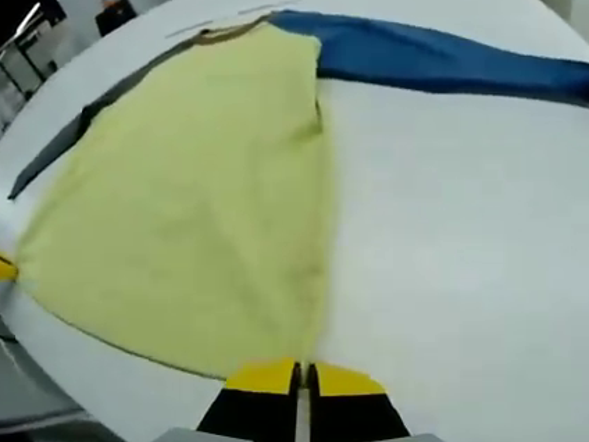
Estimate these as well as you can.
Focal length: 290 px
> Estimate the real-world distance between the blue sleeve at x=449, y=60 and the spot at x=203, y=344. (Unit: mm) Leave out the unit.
275
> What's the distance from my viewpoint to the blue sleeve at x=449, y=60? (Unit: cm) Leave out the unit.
20.1
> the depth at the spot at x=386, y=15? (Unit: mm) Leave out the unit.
280
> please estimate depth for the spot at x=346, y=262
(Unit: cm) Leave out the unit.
13.9
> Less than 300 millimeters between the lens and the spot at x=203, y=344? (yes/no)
Yes
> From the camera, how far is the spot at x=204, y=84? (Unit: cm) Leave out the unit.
27.3
